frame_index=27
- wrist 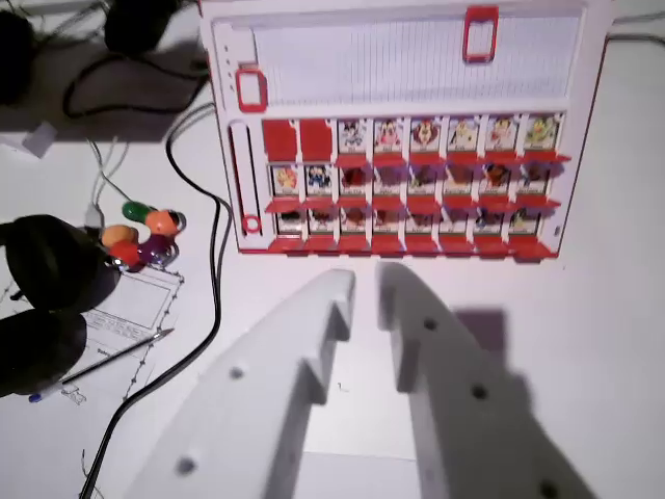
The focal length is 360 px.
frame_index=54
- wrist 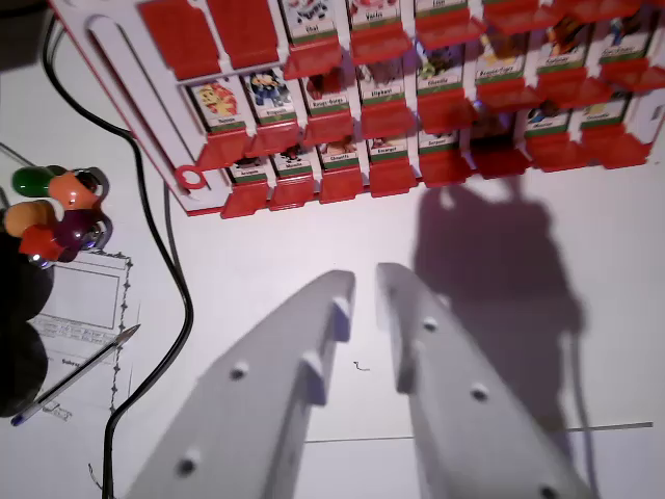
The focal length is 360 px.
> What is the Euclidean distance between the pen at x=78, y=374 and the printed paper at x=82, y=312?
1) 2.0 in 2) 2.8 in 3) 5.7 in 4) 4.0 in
1) 2.0 in
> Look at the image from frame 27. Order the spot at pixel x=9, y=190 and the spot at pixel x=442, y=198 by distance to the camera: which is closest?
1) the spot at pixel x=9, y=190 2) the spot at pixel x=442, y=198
2) the spot at pixel x=442, y=198
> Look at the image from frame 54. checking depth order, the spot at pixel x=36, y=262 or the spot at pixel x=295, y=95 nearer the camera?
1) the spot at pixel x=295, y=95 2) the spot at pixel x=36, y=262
1) the spot at pixel x=295, y=95
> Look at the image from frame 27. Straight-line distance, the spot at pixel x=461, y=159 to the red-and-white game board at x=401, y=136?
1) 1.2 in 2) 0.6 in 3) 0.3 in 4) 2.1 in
4) 2.1 in
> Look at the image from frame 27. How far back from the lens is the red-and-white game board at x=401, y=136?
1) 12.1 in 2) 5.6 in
1) 12.1 in
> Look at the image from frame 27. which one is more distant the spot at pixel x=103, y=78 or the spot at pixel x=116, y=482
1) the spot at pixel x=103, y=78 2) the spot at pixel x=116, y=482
1) the spot at pixel x=103, y=78
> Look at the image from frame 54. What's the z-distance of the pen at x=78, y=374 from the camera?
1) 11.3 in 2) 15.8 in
1) 11.3 in
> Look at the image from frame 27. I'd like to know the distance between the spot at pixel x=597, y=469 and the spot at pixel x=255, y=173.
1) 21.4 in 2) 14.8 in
2) 14.8 in
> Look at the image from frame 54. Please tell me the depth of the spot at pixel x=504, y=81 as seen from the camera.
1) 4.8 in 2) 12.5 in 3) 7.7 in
3) 7.7 in
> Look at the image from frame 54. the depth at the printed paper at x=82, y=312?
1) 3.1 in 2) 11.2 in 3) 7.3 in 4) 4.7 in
2) 11.2 in
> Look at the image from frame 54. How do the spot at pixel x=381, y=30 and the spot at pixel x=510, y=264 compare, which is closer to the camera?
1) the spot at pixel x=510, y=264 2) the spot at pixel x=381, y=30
2) the spot at pixel x=381, y=30
